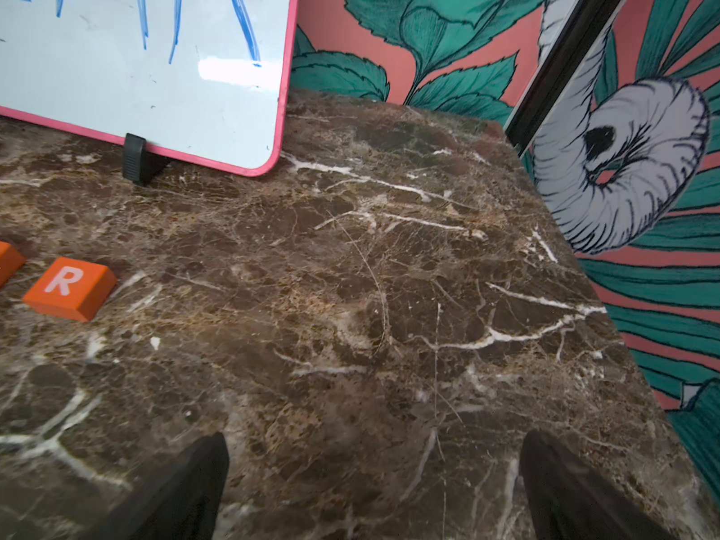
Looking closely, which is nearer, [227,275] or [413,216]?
[227,275]

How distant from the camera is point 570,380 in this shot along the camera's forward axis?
224 mm

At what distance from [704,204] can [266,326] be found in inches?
14.74

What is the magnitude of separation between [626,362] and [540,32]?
15.00 inches

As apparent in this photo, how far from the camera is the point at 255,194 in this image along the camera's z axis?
27.1 centimetres

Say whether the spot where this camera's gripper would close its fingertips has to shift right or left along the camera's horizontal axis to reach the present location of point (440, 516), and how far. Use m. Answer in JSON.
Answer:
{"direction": "right", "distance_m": 0.041}

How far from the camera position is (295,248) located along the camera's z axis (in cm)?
24.7

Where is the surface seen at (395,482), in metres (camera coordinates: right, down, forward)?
(0.020, 0.111, 0.167)

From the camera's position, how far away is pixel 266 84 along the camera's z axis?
23.8 centimetres

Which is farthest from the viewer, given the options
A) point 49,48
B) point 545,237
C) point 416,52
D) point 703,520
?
point 416,52

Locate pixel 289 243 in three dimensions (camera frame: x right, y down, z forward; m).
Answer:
(-0.057, -0.020, 0.248)

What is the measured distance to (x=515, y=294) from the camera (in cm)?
26.2

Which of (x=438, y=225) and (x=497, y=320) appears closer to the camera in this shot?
(x=497, y=320)

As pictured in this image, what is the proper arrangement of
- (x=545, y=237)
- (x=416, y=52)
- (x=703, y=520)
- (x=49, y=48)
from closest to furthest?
(x=703, y=520), (x=49, y=48), (x=545, y=237), (x=416, y=52)

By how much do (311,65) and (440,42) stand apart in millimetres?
168

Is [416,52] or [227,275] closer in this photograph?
[227,275]

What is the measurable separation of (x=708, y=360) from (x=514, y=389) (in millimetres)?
190

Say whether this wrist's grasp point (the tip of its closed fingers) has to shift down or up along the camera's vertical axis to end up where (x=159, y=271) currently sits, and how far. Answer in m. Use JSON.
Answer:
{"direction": "up", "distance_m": 0.052}

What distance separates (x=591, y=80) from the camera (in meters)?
0.368

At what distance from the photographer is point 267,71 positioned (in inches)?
9.25

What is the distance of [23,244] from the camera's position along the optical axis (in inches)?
8.19

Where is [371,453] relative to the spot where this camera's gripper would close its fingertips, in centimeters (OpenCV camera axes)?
(0.3, 4.6, 7.9)

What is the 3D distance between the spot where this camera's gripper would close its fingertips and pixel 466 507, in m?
0.117

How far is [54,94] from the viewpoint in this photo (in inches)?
9.24

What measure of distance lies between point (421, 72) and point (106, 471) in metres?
0.477

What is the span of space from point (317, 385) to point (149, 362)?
0.099m

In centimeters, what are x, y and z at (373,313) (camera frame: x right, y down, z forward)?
(1.0, 3.1, 22.6)
